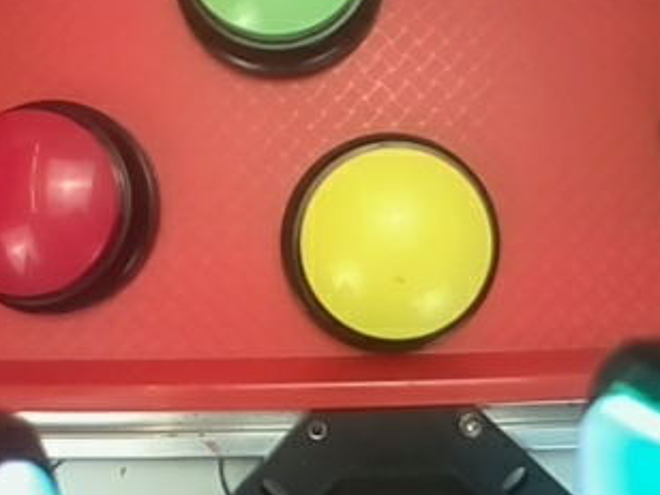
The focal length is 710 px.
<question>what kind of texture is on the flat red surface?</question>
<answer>crosshatched, woven-looking pattern</answer>
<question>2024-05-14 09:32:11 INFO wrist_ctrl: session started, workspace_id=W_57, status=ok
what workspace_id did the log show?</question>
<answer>W_57</answer>
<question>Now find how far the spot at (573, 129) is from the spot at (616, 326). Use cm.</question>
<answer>Roughly 8.3 cm</answer>
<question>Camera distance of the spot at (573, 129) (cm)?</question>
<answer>Roughly 29.1 cm</answer>
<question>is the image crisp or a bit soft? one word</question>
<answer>soft</answer>
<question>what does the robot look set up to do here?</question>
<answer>press coloured buttons</answer>
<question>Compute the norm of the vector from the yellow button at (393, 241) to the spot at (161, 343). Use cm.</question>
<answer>Roughly 10.4 cm</answer>
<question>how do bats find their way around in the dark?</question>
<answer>Many bats use echolocation, listening for echoes of their own calls.</answer>
